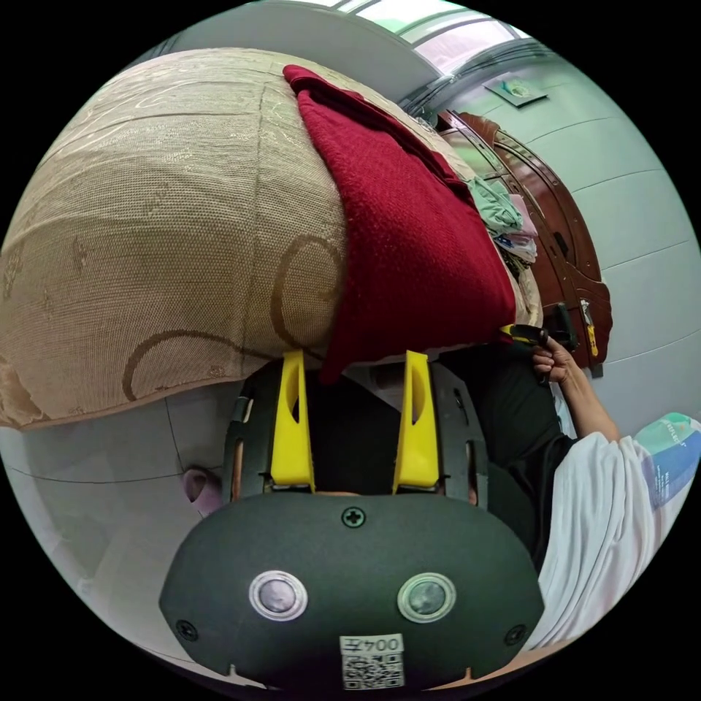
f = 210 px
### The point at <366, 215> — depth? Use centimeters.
The point at <366, 215> appears at a camera distance of 13.1 centimeters.

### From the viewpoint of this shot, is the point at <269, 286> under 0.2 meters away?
yes

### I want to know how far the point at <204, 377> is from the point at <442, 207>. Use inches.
Between the point at <204, 377> and the point at <442, 207>, the distance is 15.2 inches.

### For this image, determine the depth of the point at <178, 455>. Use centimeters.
The point at <178, 455> appears at a camera distance of 42.9 centimeters.

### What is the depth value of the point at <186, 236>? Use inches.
The point at <186, 236> sits 2.9 inches from the camera.

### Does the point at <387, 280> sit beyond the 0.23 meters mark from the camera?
no

